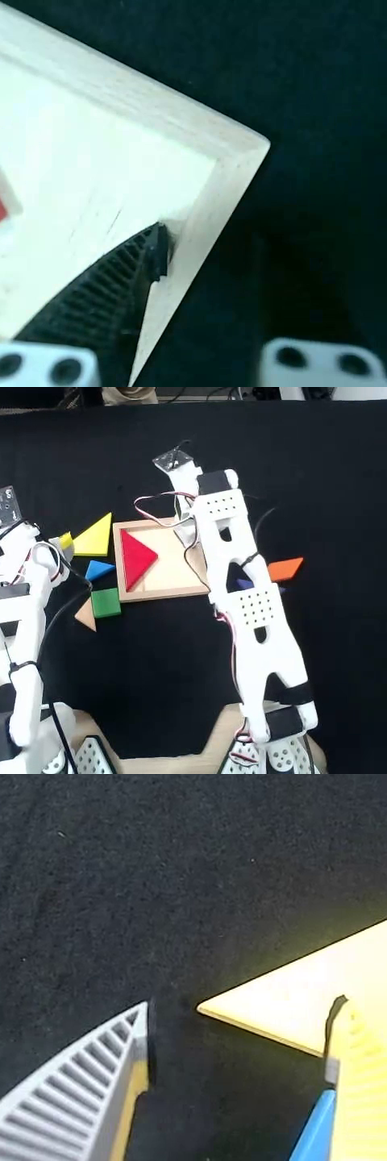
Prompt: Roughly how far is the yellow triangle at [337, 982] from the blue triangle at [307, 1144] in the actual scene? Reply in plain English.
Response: ~51 mm

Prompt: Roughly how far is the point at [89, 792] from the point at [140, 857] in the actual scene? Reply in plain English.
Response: ~30 mm

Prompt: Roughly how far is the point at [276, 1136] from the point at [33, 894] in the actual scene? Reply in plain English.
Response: ~109 mm

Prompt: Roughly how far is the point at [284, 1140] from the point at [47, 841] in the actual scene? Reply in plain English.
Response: ~123 mm

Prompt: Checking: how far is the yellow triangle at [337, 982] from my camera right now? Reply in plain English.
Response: Approximately 174 mm.

